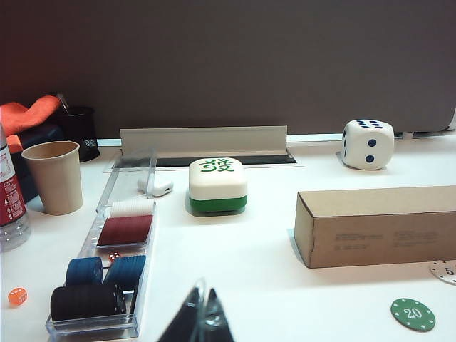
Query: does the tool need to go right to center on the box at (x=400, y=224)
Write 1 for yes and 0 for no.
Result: 1
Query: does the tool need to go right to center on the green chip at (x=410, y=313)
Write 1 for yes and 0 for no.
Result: 1
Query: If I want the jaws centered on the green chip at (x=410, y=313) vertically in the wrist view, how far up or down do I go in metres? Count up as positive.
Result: -0.188
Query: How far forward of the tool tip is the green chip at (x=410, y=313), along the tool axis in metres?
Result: 0.142
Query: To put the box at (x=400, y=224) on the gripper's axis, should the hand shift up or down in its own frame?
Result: down
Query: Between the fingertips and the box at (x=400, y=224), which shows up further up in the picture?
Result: the box at (x=400, y=224)
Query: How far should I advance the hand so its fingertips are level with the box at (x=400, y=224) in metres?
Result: 0.222
